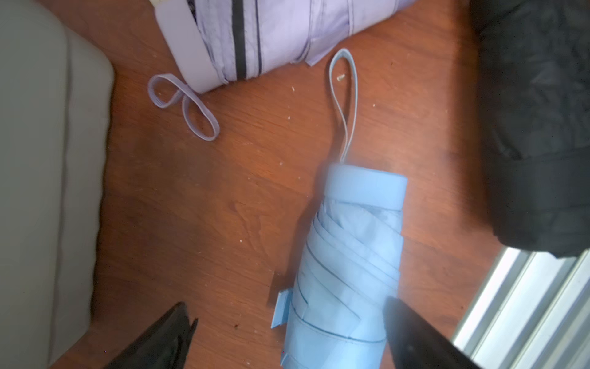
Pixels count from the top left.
At what distance from the camera does point (534, 324) appear?

roughly 0.162m

Range to the bare wooden floor located at (197, 208)?

roughly 0.182m

Depth of the blue umbrella located at (351, 255) from the viewer?

roughly 0.130m

Checking: how far is point (340, 304) from point (53, 157)?

roughly 0.216m

point (321, 67) vs point (383, 199), which is further away

point (321, 67)

